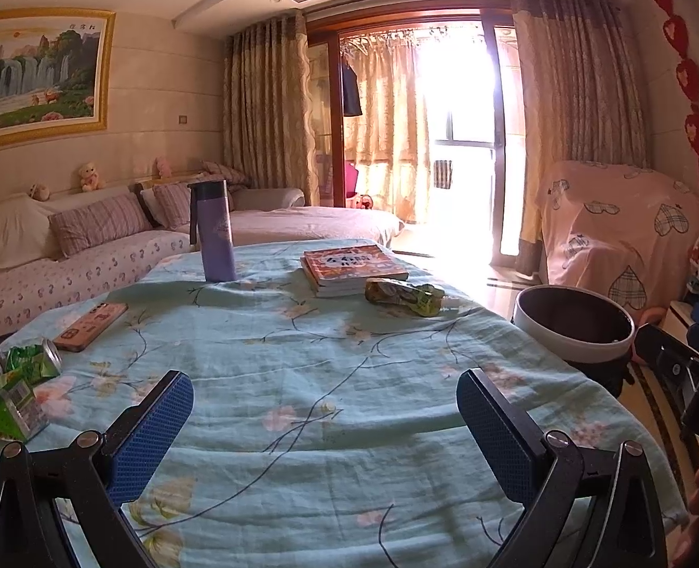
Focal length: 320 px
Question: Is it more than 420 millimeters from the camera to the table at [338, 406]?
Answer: Nope

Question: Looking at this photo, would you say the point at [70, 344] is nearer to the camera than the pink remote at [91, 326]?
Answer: Yep

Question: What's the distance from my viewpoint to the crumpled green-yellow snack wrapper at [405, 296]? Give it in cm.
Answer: Roughly 47.6 centimeters

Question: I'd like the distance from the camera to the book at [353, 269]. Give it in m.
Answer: Roughly 0.561 meters

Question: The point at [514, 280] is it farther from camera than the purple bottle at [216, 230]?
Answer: Yep

